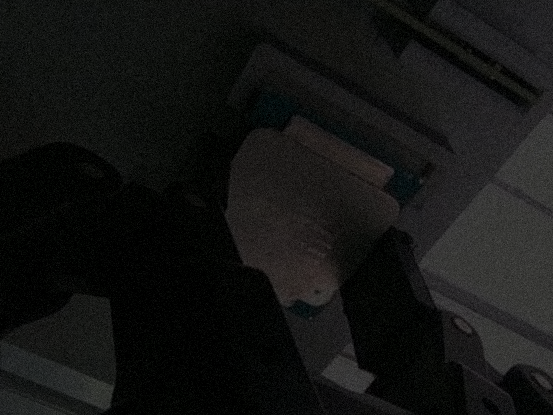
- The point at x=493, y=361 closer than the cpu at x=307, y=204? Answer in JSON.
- {"result": false}
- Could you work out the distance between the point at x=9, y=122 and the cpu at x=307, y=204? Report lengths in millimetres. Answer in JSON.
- {"result_mm": 84}
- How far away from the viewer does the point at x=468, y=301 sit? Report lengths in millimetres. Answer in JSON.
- {"result_mm": 192}
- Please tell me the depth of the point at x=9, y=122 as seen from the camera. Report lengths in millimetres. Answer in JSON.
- {"result_mm": 155}
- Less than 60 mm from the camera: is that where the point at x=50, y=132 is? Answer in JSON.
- {"result": false}
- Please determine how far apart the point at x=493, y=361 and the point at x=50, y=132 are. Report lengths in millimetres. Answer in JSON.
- {"result_mm": 165}
